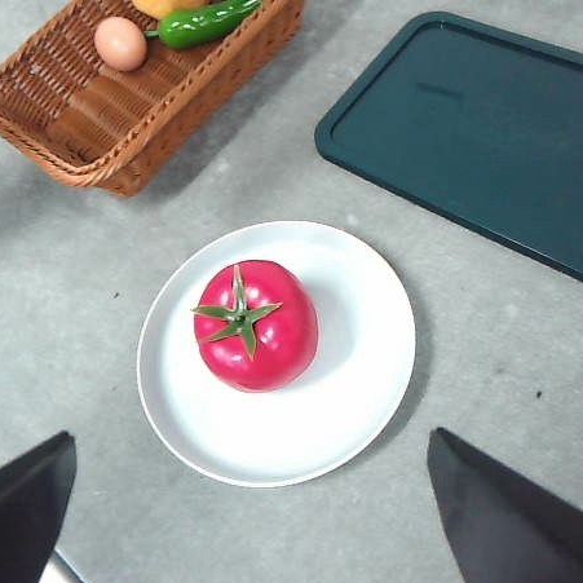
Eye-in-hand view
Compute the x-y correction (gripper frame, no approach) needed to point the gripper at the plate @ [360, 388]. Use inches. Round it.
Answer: right by 3 in, down by 4 in
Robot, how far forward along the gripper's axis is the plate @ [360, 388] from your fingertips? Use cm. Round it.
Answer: 22 cm
